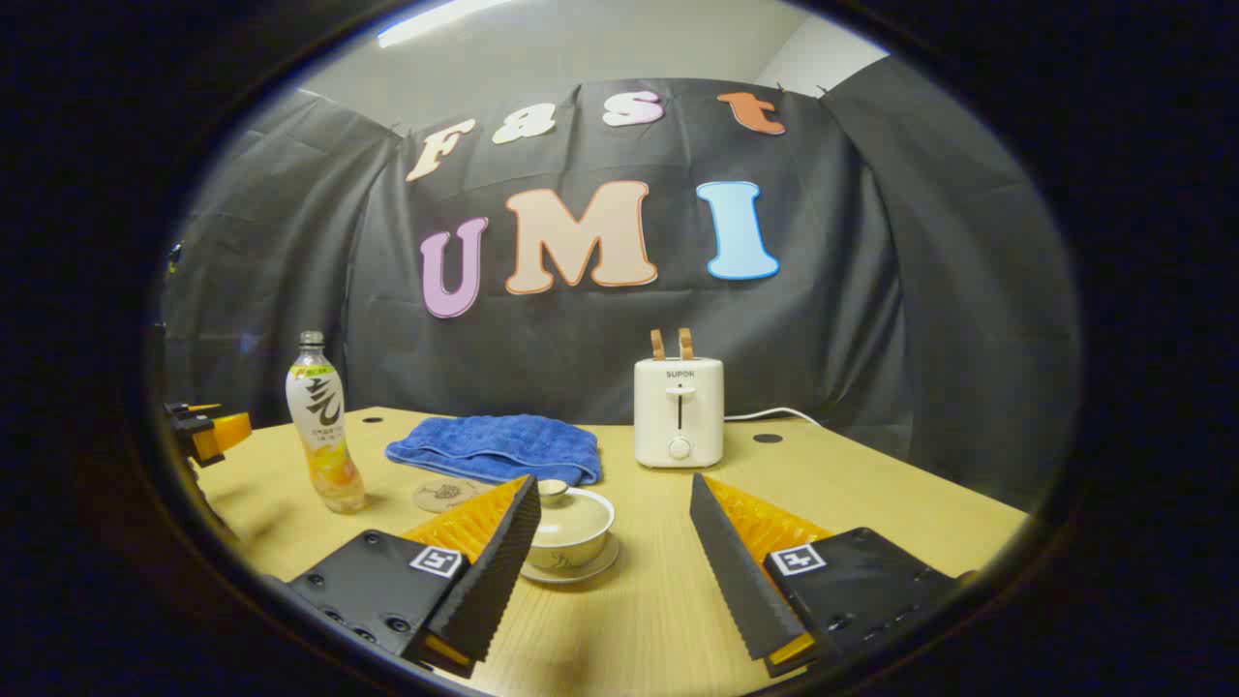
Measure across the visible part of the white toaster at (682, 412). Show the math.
Real size: about 13.8 cm
Edges: (634, 412), (723, 412)
Size in pixels = 723 - 634 = 89 px
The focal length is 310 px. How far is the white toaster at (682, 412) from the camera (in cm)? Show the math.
Depth = focal length * real size / size in pixels = 310 * 13.8 / 89 = 48.1 cm
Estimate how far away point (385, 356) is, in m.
0.845
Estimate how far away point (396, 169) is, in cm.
86.3
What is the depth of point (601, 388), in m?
0.821
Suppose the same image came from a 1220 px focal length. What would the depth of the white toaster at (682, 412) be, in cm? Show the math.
Depth = focal length * real size / size in pixels = 1220 * 13.8 / 89 = 189.2 cm
